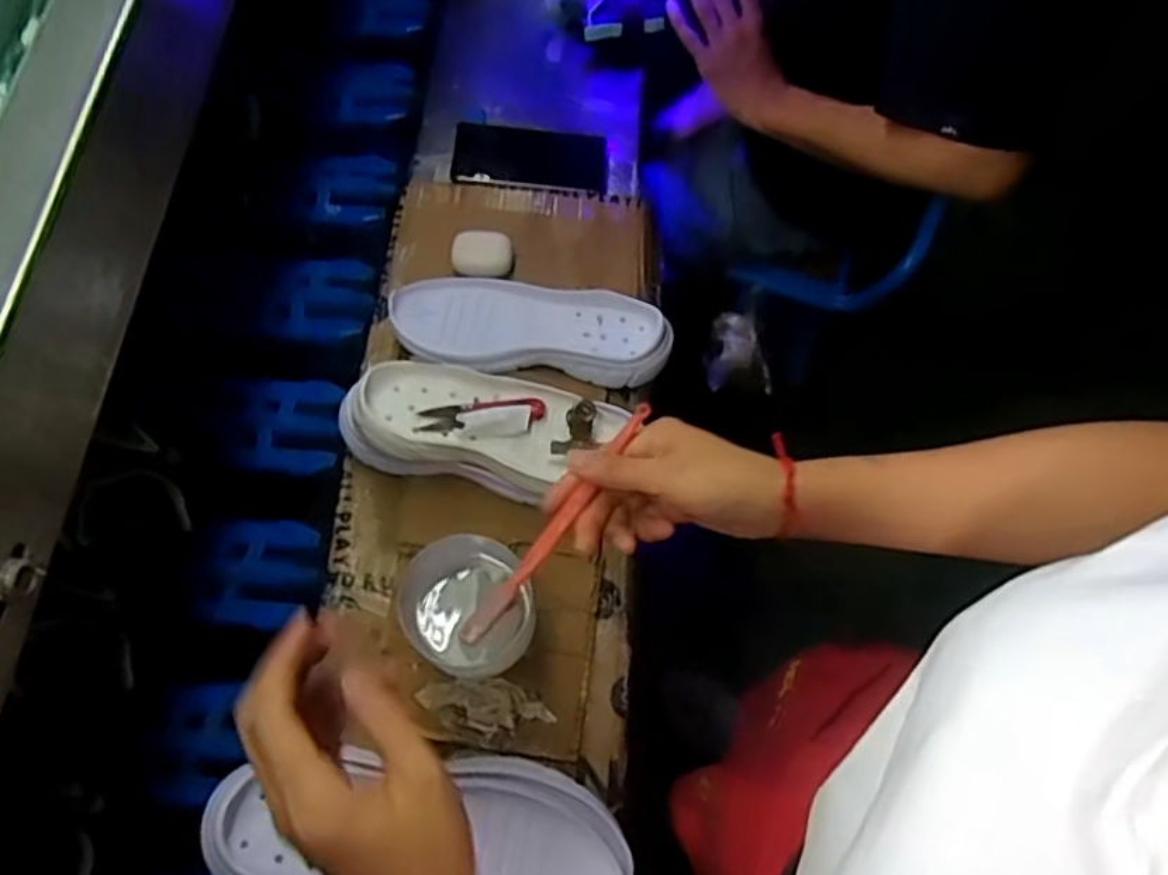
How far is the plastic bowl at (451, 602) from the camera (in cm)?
60.0
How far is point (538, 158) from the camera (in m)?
0.810
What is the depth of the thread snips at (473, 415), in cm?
63.4
